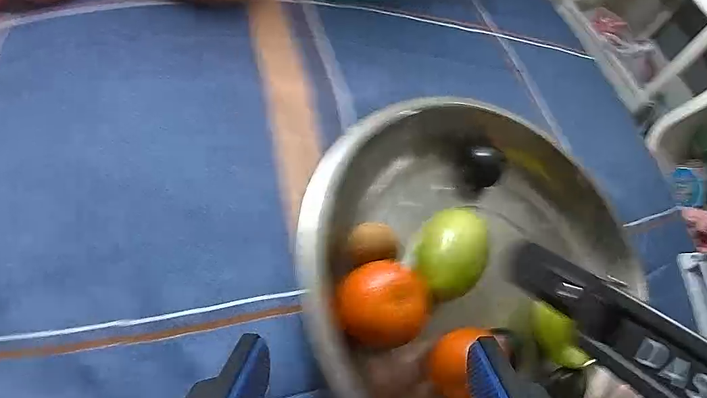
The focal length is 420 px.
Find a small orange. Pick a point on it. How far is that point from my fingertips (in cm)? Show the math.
Where the fingertips would meet: at (362, 339), depth ~ 13.1 cm
Small orange: at (381, 300), depth ~ 16.8 cm
Ahead = object depth - fingertip depth = 16.8 - 13.1 = 3.7 cm
Right of the fingertips ~ 0.8 cm
Down from the fingertips ~ -0.6 cm
Distance = sqrt(ahead**2 + right**2 + down**2) = sqrt(3.7**2 + 0.8**2 + (-0.6)**2) = 3.8 cm
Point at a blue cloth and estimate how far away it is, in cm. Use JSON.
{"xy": [51, 224], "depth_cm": 15.6}
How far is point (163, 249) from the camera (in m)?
0.172
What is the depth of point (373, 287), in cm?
17.0
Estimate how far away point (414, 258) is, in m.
0.205
